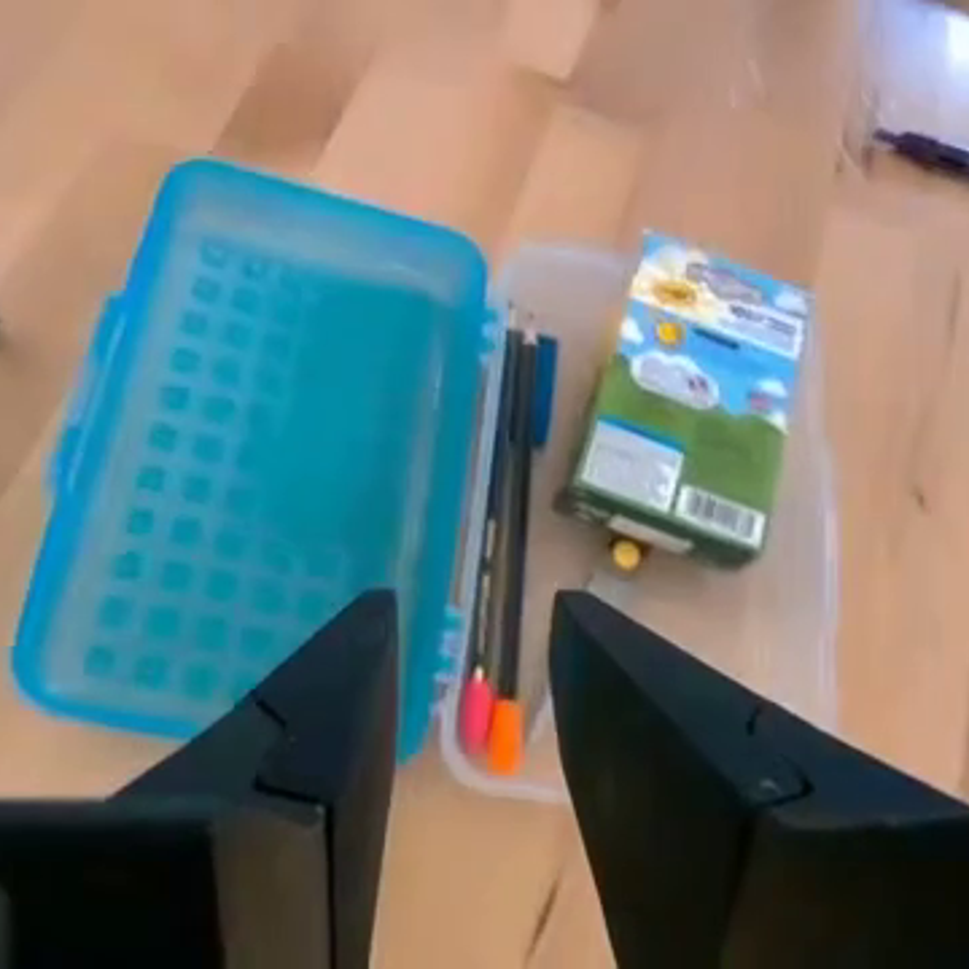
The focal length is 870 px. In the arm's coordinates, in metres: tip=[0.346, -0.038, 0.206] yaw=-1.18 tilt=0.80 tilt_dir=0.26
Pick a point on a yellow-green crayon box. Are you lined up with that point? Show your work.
Yellow-green crayon box: pixel (674, 475)
Spot straight below the gripper: (343, 810)
Gap right in the image ≈ 0.113 m
Gap up in the image ≈ 0.110 m
Image right, in the arm's axes = (cos(yaw), sin(yaw)) = (cos(-1.18), sin(-1.18)) = (0.381, -0.925)
Image up, in the arm's axes = (-sin(yaw), cos(yaw)) = (0.925, 0.381)
Move = gap right · image right + gap up · image up = 0.113 · (0.381, -0.925) + 0.110 · (0.925, 0.381) = (0.145, -0.063) m
New position = tip + move = (0.346, -0.038) + (0.145, -0.063) = (0.491, -0.101) m
Length of the move = √(0.145² + (-0.063)²) = 0.158 m
Lined up (within 0.02 m)? 0.158 ≥ 0.02, so no
